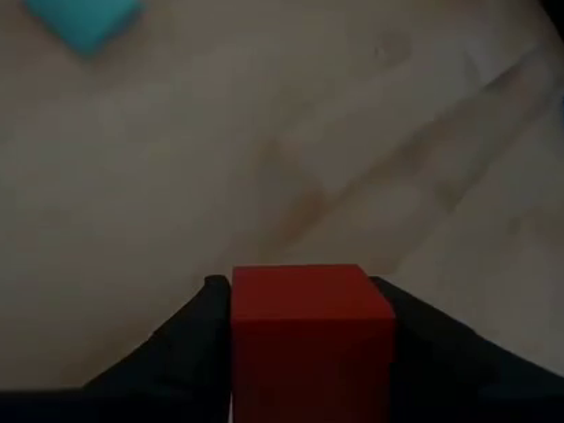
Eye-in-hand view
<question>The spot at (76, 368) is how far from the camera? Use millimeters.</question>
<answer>Close to 141 millimeters.</answer>
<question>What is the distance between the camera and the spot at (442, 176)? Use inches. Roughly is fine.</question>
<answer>The spot at (442, 176) sits about 11 inches away.</answer>
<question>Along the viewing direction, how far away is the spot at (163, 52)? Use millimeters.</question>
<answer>Looks like 188 millimeters.</answer>
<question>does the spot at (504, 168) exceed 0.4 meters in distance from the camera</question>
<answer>No.</answer>
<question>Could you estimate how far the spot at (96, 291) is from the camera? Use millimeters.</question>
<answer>151 millimeters or so.</answer>
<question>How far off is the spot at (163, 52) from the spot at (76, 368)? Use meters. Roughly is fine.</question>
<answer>Straight line: 0.13 meters.</answer>
